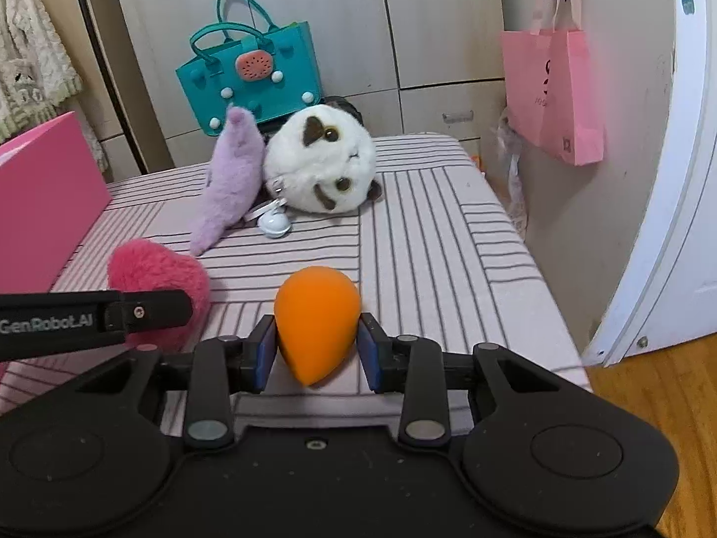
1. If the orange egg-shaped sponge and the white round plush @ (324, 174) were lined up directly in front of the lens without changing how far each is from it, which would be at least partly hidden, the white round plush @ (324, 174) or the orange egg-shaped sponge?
the white round plush
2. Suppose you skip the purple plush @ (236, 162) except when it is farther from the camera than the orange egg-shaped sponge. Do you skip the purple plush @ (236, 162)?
no
